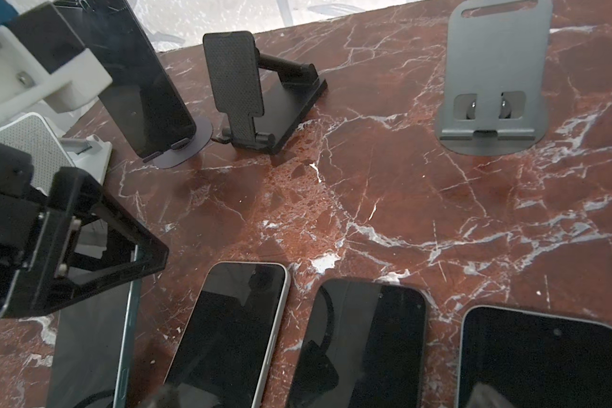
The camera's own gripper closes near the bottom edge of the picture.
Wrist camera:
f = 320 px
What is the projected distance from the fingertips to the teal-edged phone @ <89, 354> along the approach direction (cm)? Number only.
9.1
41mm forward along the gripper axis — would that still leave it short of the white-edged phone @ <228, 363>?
yes
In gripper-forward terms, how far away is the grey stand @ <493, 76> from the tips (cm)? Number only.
16.4
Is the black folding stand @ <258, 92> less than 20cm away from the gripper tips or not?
no
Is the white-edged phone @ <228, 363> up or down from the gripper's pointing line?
down
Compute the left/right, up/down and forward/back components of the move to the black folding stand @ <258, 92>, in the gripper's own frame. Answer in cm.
left 5.2; up 5.1; forward 24.7
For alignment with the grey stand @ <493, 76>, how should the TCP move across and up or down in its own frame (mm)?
right 117; up 70
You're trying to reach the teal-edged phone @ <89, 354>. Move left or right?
left
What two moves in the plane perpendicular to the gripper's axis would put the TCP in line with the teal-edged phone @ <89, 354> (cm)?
left 15.0; down 8.4
